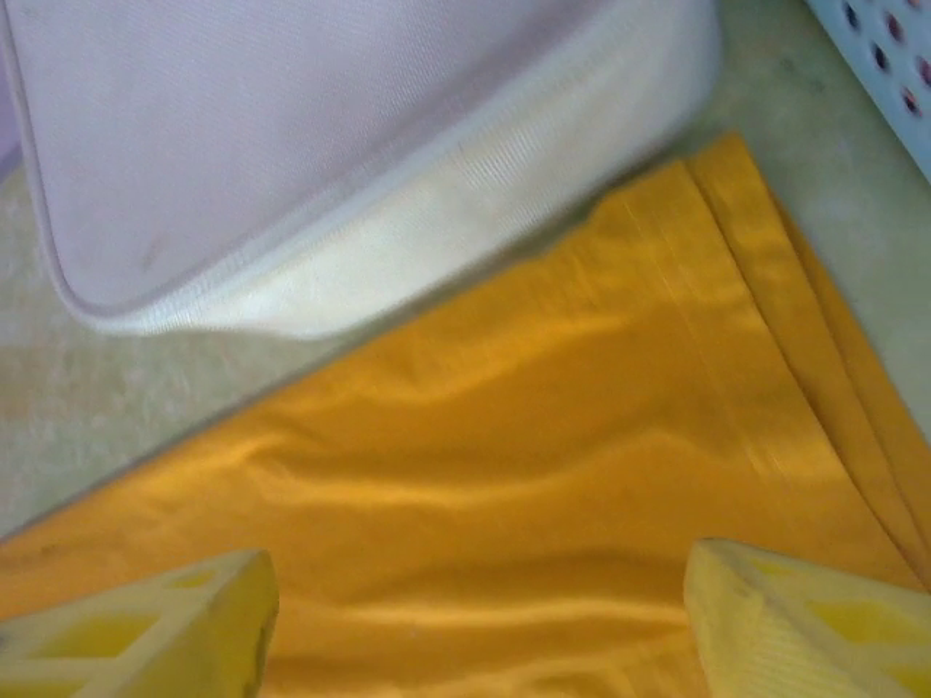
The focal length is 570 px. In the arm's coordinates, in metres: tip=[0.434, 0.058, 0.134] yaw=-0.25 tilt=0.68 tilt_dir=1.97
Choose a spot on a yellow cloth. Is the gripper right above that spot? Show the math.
Yellow cloth: pixel (480, 500)
Going straight down, the gripper lands at: (624, 478)
Error right in the image: about -0.054 m
Error up in the image: about -0.010 m
Image right, in the arm's axes = (cos(yaw), sin(yaw)) = (cos(-0.25), sin(-0.25)) = (0.969, -0.247)
Image up, in the arm's axes = (-sin(yaw), cos(yaw)) = (0.247, 0.969)
Move = error right * image right + error up * image up = -0.054 * (0.969, -0.247) + (-0.010) * (0.247, 0.969) = (-0.055, 0.004) m
Target = tip + move = (0.434, 0.058) + (-0.055, 0.004) = (0.379, 0.062) m
Distance to move = sqrt((-0.055)^2 + 0.004^2) = 0.055 m
Lined up (within 0.02 m)? 0.055 >= 0.02, so no
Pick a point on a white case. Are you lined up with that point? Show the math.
White case: pixel (269, 166)
Going straight down, the gripper lands at: (624, 478)
Error right in the image: about -0.073 m
Error up in the image: about 0.094 m
Image right, in the arm's axes = (cos(yaw), sin(yaw)) = (cos(-0.25), sin(-0.25)) = (0.969, -0.247)
Image up, in the arm's axes = (-sin(yaw), cos(yaw)) = (0.247, 0.969)
Move = error right * image right + error up * image up = -0.073 * (0.969, -0.247) + 0.094 * (0.247, 0.969) = (-0.048, 0.109) m
Target = tip + move = (0.434, 0.058) + (-0.048, 0.109) = (0.386, 0.167) m
Distance to move = sqrt((-0.048)^2 + 0.109^2) = 0.119 m
Lined up (within 0.02 m)? 0.119 >= 0.02, so no
